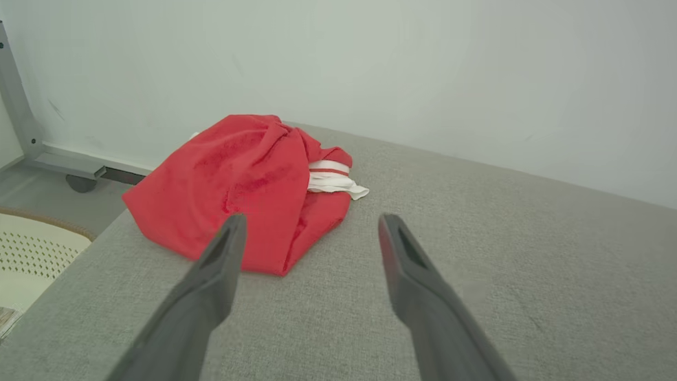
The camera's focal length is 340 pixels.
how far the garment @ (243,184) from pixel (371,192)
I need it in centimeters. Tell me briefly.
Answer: ~14.0 cm
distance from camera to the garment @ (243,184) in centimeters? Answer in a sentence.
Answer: I'd say 26.7 cm.
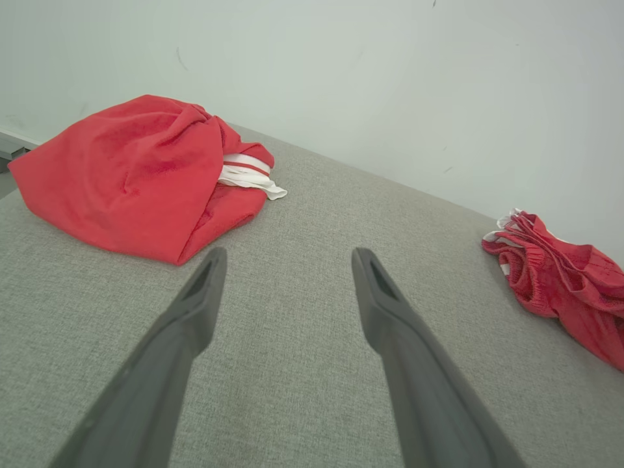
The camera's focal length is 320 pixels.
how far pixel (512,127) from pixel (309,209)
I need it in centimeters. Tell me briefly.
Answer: ~48.7 cm
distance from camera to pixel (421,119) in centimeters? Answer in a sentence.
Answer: I'd say 58.9 cm.
